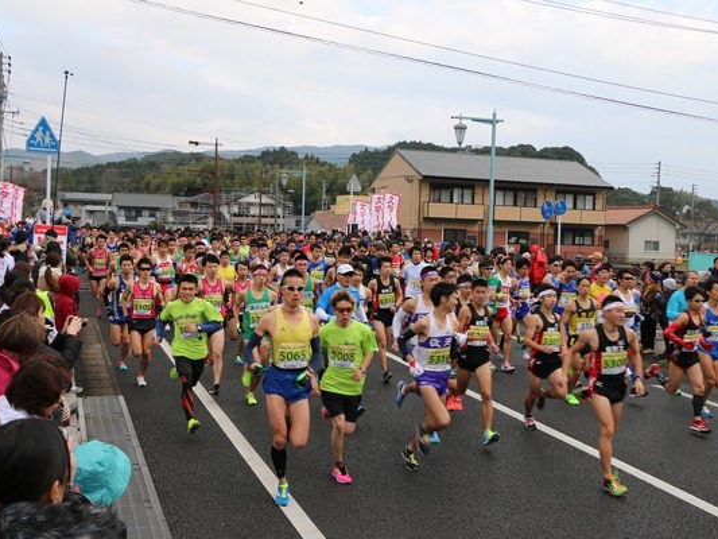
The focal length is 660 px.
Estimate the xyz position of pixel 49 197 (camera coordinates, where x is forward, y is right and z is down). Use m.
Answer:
(17.43, -8.15, -1.90)

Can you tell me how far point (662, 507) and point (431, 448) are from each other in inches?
97.1

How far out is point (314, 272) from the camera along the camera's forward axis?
1367 centimetres

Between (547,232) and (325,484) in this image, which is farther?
(547,232)

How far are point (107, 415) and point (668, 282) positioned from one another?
11.3 m

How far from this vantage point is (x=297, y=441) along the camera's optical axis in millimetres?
6031

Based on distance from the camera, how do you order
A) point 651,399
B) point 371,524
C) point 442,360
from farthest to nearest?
1. point 651,399
2. point 442,360
3. point 371,524

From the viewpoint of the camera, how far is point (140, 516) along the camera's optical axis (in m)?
5.21

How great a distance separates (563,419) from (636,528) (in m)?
3.41

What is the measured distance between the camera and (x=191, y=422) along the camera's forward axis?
7.47 m

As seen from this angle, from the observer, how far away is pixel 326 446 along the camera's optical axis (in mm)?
7466

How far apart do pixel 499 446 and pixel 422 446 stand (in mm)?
1188

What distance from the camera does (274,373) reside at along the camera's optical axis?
627cm

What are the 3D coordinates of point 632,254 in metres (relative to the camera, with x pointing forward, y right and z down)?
(52.47, 21.53, -1.22)

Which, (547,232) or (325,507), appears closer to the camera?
(325,507)

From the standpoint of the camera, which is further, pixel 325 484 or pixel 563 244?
pixel 563 244

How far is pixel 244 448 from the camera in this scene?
7.22 metres

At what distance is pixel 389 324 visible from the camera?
460 inches

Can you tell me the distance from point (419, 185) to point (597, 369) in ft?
138

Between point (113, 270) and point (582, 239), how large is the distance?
143 ft

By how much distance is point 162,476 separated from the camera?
20.8 feet

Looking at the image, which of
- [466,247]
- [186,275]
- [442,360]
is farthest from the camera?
[466,247]

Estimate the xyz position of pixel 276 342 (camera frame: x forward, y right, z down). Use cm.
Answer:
(635, -79, 70)
